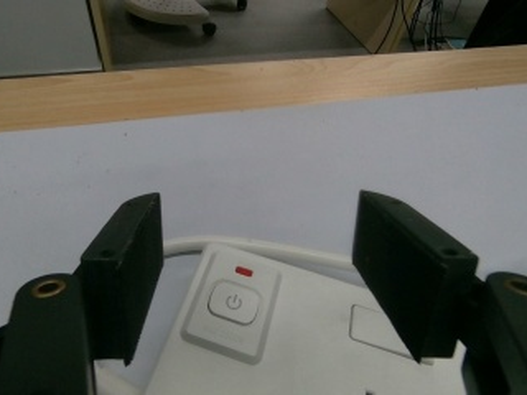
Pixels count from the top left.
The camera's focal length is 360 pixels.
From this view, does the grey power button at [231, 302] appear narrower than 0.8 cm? No
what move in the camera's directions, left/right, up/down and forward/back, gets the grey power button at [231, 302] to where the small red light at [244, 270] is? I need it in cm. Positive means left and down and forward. [-0.5, -1.0, 0.9]
